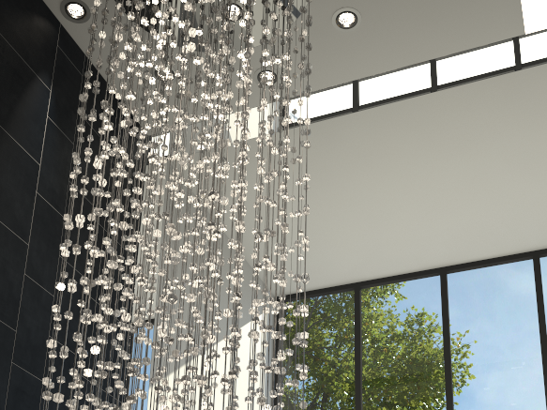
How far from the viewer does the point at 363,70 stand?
19.9ft

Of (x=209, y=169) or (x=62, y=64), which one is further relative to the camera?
(x=62, y=64)

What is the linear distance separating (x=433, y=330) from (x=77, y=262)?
12.4ft

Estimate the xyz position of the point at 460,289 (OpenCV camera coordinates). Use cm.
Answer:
(179, 79, 786)

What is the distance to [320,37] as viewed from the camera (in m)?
5.87

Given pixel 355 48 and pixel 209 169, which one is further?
pixel 355 48

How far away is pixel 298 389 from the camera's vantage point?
790cm

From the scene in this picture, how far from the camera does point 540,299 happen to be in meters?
7.46

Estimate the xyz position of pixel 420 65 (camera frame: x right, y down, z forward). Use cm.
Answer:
(101, -90, 602)

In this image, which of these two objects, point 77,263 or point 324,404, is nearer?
point 77,263

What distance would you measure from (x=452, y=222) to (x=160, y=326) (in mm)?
3856

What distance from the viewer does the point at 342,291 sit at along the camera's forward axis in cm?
836

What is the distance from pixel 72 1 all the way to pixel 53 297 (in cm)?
191

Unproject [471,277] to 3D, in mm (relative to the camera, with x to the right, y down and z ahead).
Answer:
(1901, 673, 7894)

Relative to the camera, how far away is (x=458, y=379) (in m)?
7.34

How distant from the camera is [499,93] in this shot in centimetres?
620

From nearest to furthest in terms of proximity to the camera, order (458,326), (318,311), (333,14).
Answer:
(333,14)
(458,326)
(318,311)

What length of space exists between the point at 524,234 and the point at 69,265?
4.27 m

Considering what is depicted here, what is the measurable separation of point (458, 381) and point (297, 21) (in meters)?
3.48

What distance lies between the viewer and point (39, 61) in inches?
216

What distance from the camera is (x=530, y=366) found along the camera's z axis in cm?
715

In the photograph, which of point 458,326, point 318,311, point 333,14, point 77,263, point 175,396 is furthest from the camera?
point 318,311

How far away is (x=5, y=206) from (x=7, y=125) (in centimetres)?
50
